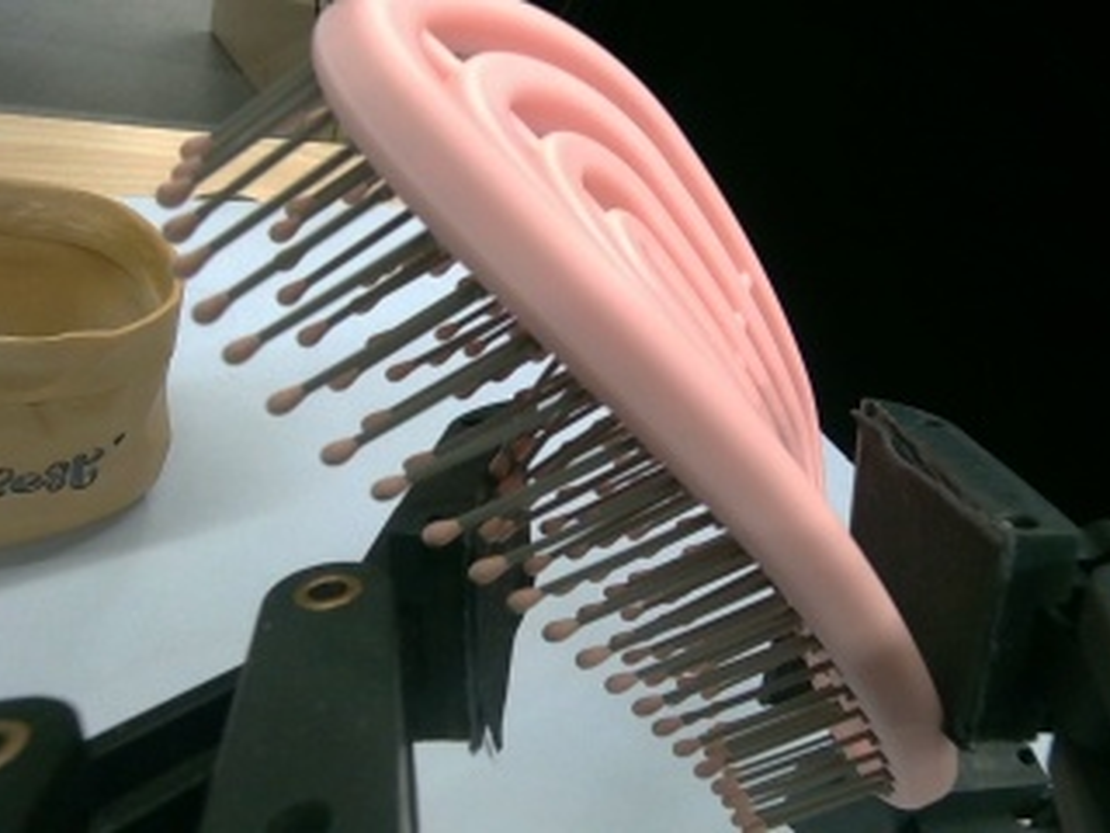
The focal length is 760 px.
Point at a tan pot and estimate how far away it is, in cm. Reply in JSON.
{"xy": [22, 418], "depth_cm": 17.6}
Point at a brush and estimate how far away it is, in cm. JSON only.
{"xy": [789, 678], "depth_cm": 8.8}
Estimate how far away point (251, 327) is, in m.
0.309
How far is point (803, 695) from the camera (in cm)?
9.2
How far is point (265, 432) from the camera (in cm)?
27.5
